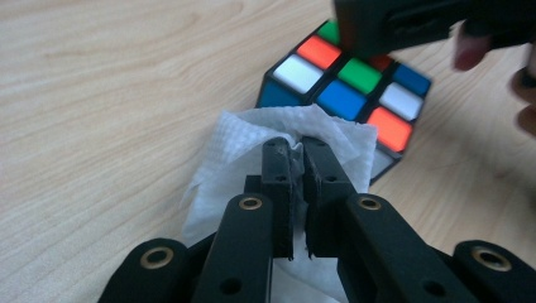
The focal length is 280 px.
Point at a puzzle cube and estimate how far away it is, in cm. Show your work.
Pixel: (371, 91)
Edge pixels: (286, 56), (409, 137)
Span in pixels = sqrt((409 - 286)^2 + (137 - 56)^2) = 147 px
Real span ≈ 5.4 cm
Depth = focal length * real span / span in pixels = 280 * 5.4 / 147 = 10.3 cm
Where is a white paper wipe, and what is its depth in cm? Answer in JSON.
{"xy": [306, 282], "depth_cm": 8.5}
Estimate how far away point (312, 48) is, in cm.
11.0
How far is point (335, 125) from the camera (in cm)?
9.1
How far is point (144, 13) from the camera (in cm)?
18.6
